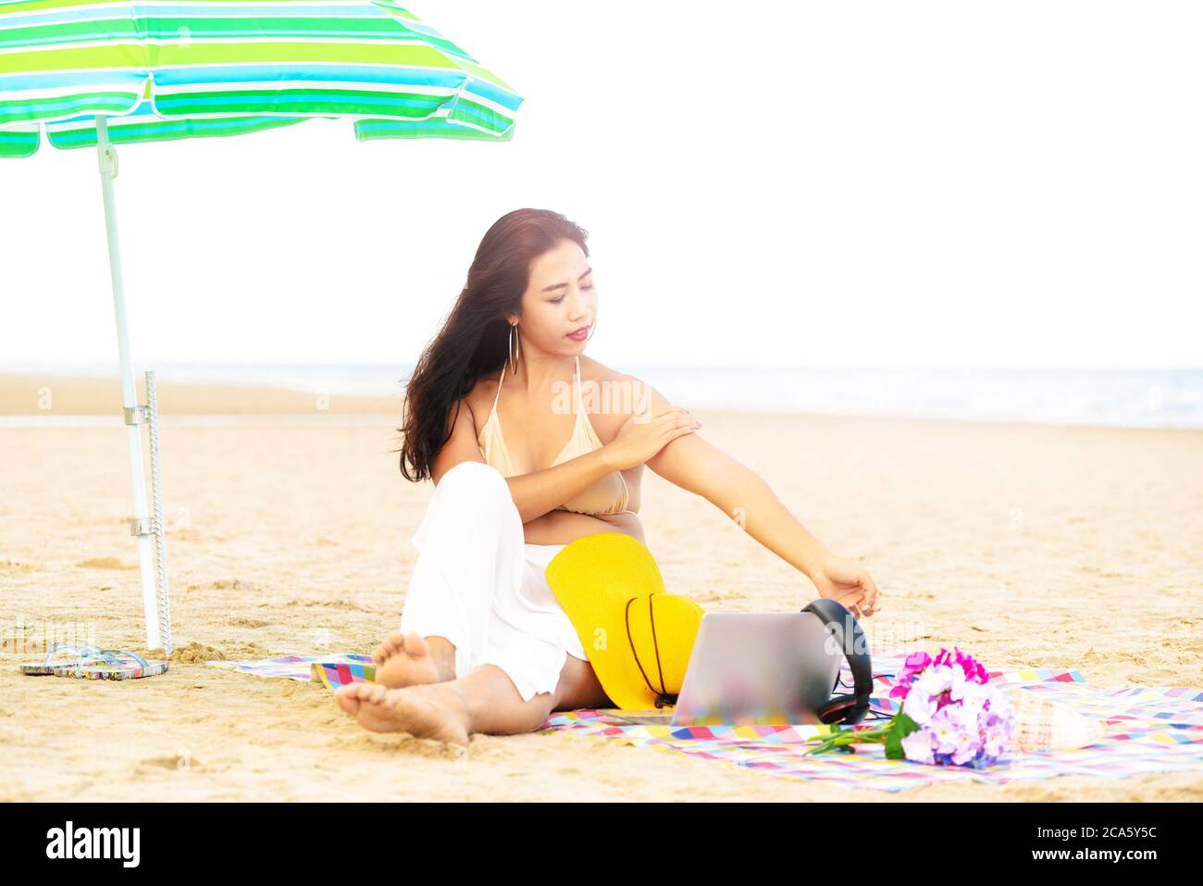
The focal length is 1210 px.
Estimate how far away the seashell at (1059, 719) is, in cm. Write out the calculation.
Opposite edges: (1013, 729), (1103, 729)
Physical span across the line of sight: about 21.3 cm
Apparent span = 1103 - 1013 = 90 px
Distance = focal length * physical span / apparent span = 1210 * 21.3 / 90 = 286.4 cm
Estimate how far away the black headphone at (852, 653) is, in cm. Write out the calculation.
Opposite edges: (832, 600), (849, 724)
Physical span across the line of sight: about 29.7 cm
Apparent span = sqrt((849 - 832)^2 + (724 - 600)^2) = 125 px
Distance = focal length * physical span / apparent span = 1210 * 29.7 / 125 = 287.5 cm
